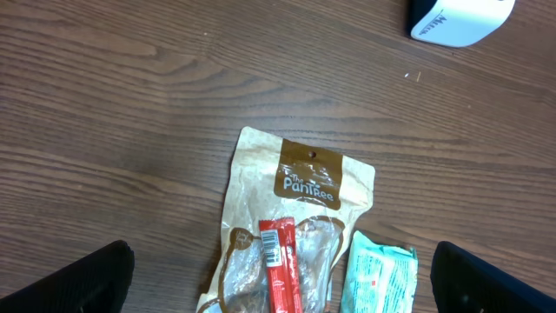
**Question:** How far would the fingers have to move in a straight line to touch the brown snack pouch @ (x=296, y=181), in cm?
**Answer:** 17.9 cm

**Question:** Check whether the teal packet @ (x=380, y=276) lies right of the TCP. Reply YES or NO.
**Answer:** YES

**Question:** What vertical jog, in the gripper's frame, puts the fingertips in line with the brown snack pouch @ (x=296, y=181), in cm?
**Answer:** 6.9 cm down

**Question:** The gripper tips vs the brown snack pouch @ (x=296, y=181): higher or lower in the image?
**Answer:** lower

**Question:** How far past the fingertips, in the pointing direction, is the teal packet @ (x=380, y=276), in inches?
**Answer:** 5.3 in

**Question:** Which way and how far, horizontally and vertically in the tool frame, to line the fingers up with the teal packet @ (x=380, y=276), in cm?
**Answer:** 10.4 cm right, 16.5 cm down

